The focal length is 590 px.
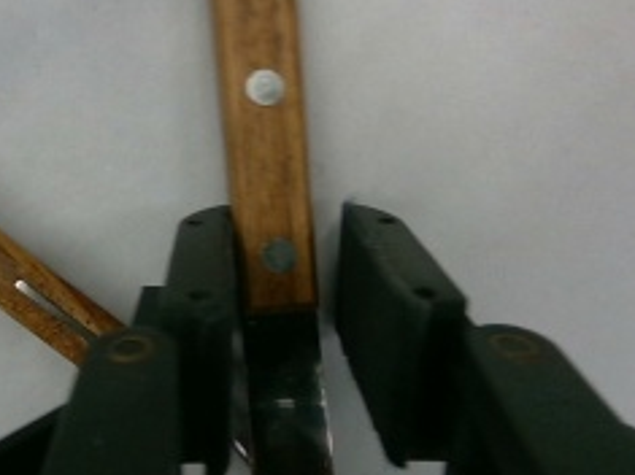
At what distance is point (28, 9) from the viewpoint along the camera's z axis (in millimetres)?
97

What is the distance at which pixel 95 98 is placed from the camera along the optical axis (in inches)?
3.95

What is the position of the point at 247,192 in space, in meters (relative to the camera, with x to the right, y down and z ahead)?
(-0.010, -0.006, 0.084)

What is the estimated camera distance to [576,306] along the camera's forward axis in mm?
115

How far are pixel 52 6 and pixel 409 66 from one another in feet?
0.213

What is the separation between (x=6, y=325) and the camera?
0.101 m

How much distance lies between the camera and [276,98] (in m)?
0.083

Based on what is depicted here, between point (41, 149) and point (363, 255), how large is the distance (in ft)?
0.199

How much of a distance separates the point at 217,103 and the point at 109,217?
0.028 meters

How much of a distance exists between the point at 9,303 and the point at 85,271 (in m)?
0.015

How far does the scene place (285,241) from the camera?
85 millimetres

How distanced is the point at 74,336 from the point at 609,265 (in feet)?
0.314

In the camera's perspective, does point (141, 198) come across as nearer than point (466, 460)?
No

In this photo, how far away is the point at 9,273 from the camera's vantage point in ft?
0.292

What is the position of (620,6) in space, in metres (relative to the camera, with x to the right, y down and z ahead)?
(0.054, -0.042, 0.111)

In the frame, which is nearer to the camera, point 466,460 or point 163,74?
point 466,460

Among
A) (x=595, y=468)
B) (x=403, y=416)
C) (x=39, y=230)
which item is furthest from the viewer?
(x=39, y=230)

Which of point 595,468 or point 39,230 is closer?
point 595,468

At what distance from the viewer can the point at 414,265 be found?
7.9 centimetres

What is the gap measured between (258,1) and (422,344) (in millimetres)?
55

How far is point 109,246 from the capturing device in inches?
4.04

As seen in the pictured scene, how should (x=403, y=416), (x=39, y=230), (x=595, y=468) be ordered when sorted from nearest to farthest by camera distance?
1. (x=595, y=468)
2. (x=403, y=416)
3. (x=39, y=230)

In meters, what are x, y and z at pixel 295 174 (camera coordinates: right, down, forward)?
(-0.003, -0.009, 0.084)
